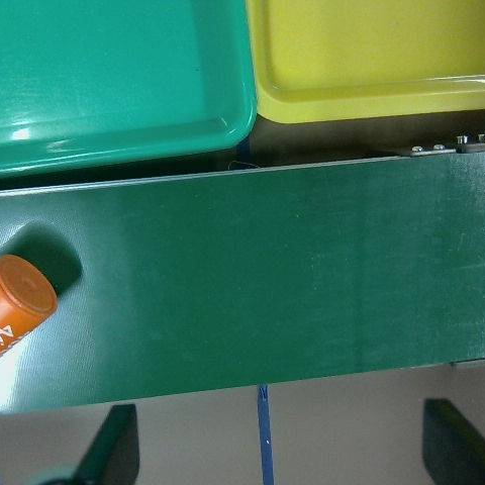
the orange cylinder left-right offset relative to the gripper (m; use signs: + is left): 0.142
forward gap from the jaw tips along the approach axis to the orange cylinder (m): 0.105
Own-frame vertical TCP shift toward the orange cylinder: up
